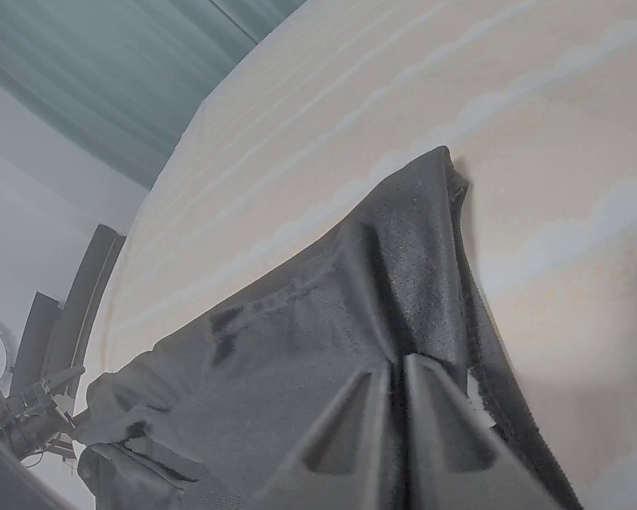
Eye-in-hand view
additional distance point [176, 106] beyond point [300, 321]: 1510 mm.
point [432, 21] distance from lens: 180 mm.
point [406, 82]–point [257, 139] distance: 214 mm.
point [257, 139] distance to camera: 337 mm.
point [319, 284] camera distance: 142 mm.
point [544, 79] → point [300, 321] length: 167 mm.
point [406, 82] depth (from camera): 169 mm.
